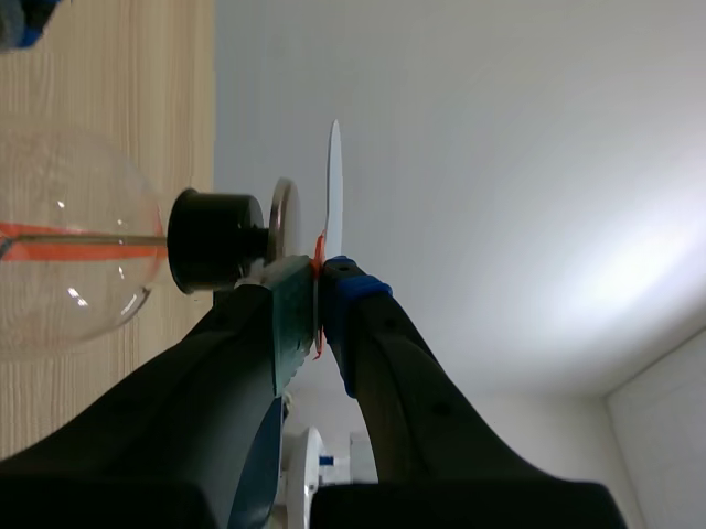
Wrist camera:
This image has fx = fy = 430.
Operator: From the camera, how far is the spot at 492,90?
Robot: Approx. 100 centimetres.
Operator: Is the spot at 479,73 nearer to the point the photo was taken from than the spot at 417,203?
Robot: Yes.
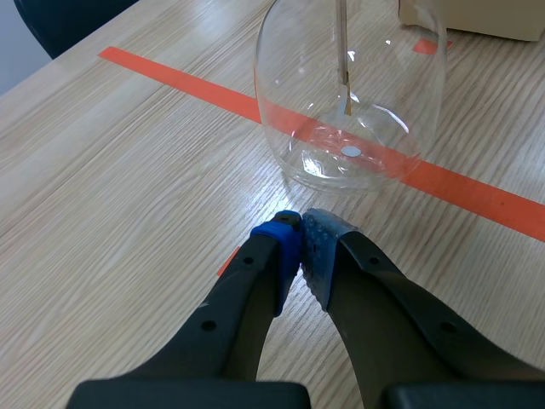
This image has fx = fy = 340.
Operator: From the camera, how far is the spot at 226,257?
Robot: Approx. 19 centimetres.
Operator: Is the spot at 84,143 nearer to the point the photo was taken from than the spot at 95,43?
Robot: Yes.
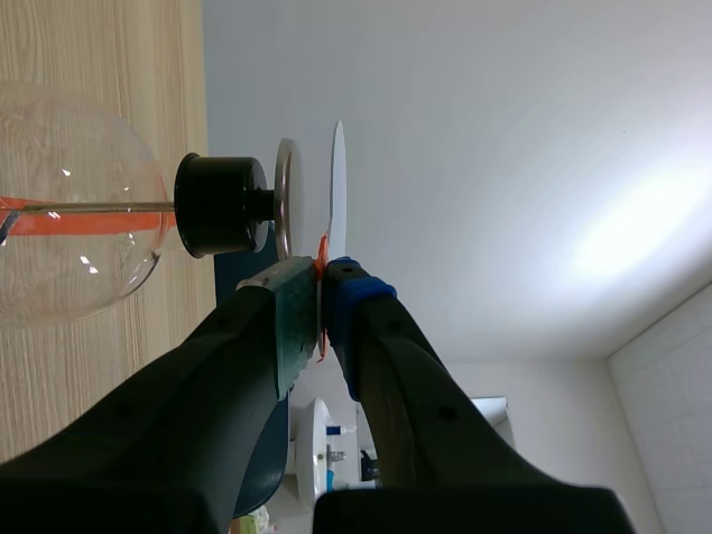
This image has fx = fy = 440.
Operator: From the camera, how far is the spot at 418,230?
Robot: Approx. 155 centimetres.
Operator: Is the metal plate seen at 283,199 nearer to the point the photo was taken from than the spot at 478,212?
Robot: Yes.
